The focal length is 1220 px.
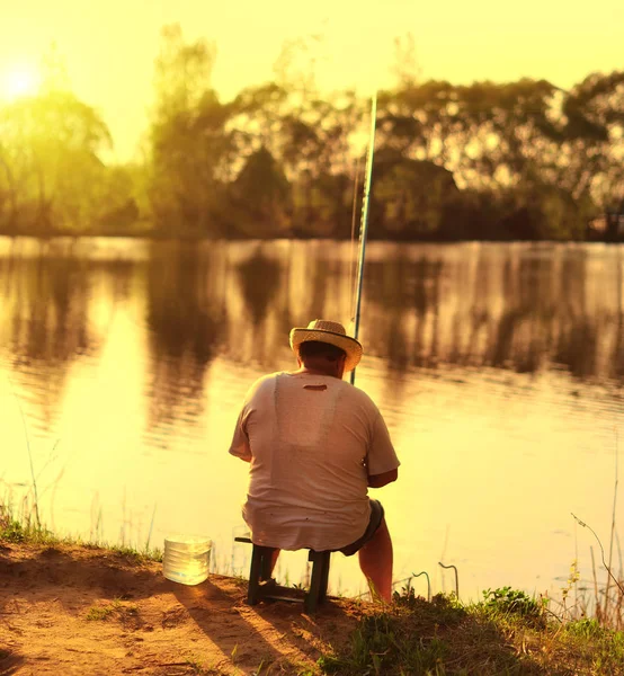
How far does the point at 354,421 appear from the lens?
4.50 metres

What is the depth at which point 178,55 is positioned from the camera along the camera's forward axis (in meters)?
76.6

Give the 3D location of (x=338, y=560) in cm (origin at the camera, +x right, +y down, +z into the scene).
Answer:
(17, 139, 759)

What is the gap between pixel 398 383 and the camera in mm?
17938

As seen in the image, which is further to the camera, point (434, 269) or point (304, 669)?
point (434, 269)

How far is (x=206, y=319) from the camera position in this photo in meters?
27.1

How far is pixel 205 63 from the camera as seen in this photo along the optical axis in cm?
7731

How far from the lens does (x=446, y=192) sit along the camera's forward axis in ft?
261

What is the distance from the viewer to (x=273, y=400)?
454cm

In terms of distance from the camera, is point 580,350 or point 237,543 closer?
point 237,543

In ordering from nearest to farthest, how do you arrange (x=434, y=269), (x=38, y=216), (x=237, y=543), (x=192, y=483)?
1. (x=237, y=543)
2. (x=192, y=483)
3. (x=434, y=269)
4. (x=38, y=216)

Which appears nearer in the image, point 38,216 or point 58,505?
point 58,505

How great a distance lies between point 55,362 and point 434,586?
12.5 metres

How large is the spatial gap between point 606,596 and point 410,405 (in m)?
10.2

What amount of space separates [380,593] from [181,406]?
9766 millimetres

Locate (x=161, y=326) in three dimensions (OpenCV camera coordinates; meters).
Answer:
(-3.16, -0.25, 25.58)

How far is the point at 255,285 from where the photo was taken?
124ft

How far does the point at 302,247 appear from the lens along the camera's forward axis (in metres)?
72.9

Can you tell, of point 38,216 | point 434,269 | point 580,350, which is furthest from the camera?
point 38,216

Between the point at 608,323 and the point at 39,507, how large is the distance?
22.6 meters

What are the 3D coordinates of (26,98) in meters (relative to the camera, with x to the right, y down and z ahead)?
(-14.93, -12.51, 63.56)

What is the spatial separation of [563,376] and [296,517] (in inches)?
607

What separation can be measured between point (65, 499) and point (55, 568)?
3767 mm
